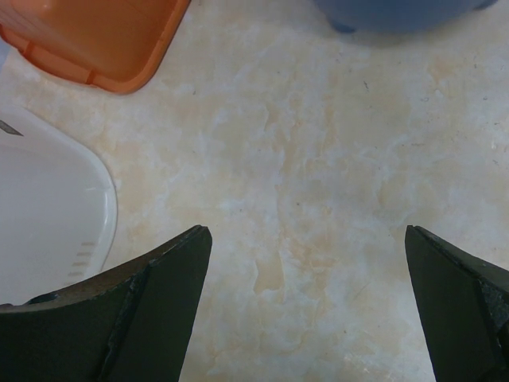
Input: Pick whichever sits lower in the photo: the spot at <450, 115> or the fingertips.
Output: The fingertips are lower in the photo.
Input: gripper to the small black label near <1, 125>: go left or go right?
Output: The side of the gripper that the small black label near <1, 125> is on is the left.
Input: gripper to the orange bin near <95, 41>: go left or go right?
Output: The side of the gripper that the orange bin near <95, 41> is on is the left.
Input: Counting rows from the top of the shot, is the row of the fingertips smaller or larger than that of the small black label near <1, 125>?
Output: The row number is larger for the fingertips.
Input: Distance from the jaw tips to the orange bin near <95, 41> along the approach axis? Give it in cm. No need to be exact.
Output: The remaining forward travel before the fingers are even with the orange bin near <95, 41> is 24 centimeters.
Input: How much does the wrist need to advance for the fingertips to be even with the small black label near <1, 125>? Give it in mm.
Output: Only counting the approach direction, the small black label near <1, 125> is forward of the fingertip plane by 205 millimeters.
